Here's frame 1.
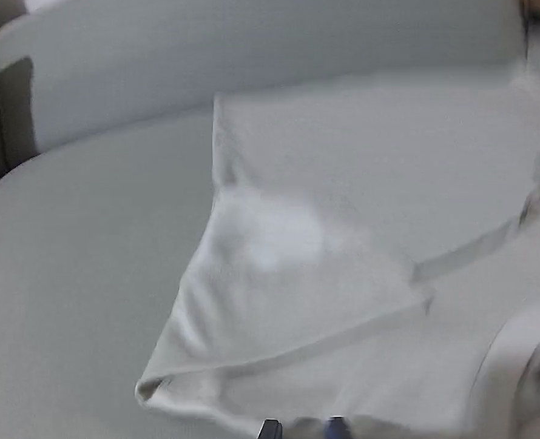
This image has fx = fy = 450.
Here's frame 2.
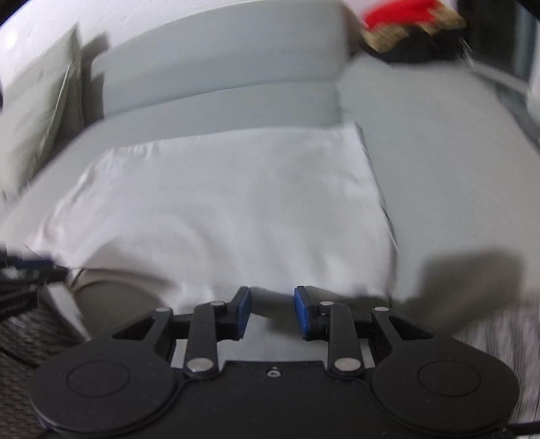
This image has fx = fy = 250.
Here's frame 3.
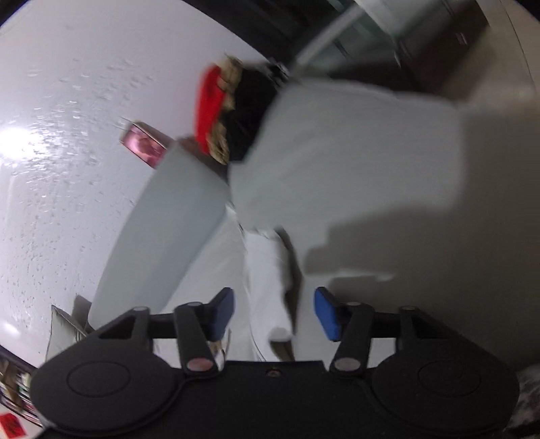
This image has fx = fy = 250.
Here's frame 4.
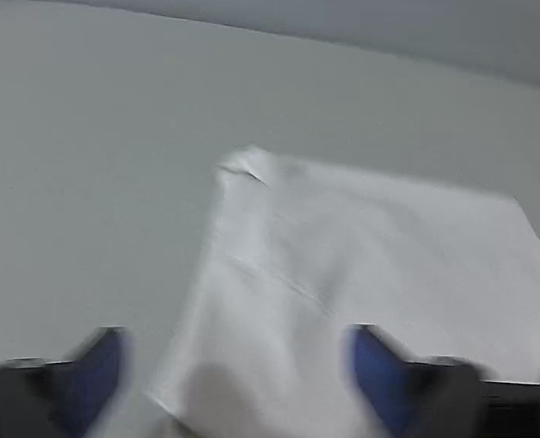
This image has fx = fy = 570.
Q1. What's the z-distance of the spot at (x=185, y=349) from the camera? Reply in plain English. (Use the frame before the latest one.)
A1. Looking through the camera, the spot at (x=185, y=349) is about 6.2 cm away.

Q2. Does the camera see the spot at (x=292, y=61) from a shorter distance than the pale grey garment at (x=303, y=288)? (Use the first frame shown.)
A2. No

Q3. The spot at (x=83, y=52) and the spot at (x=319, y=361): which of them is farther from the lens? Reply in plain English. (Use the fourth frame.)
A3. Comparing the spot at (x=83, y=52) with the spot at (x=319, y=361), the object at greater depth is the spot at (x=83, y=52).

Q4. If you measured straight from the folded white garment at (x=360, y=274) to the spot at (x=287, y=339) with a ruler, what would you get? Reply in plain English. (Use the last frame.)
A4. The distance from the folded white garment at (x=360, y=274) to the spot at (x=287, y=339) is 7.4 cm.

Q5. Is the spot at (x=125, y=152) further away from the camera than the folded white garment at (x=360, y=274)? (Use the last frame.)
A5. Yes

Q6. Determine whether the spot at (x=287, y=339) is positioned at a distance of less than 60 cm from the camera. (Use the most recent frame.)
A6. Yes

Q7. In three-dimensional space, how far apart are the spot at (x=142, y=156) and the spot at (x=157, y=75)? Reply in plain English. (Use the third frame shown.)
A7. In the real scene, the spot at (x=142, y=156) and the spot at (x=157, y=75) are separated by 24.9 cm, point to point.

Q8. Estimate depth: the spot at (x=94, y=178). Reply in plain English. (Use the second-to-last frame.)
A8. The estimated depth of the spot at (x=94, y=178) from the camera is 65.9 cm.

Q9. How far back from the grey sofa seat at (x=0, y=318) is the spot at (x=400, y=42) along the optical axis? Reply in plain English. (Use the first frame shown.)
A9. Compared with the grey sofa seat at (x=0, y=318), the spot at (x=400, y=42) is farther from the lens by 29.3 cm.

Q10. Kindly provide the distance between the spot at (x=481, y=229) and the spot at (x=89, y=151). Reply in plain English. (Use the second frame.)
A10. Between the spot at (x=481, y=229) and the spot at (x=89, y=151), the distance is 72.6 cm.

